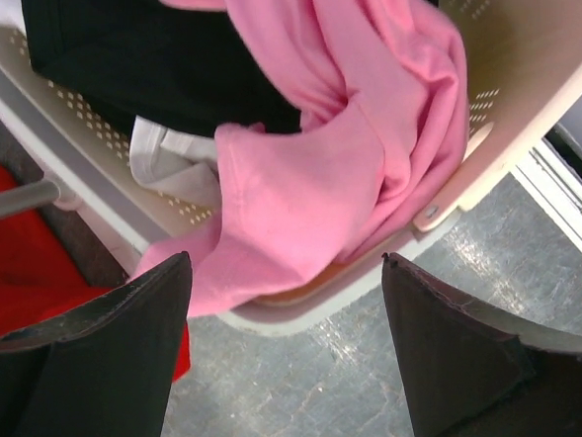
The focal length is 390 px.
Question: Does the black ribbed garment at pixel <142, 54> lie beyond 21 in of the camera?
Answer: no

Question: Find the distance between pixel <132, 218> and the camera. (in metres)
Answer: 0.236 m from the camera.

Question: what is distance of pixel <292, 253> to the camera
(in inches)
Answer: The depth is 8.6 in.

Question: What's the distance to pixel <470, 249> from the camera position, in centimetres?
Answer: Maybe 38.3 cm.

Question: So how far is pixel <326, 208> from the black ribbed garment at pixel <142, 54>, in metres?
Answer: I'd say 0.141 m.

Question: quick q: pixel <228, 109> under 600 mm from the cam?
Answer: yes

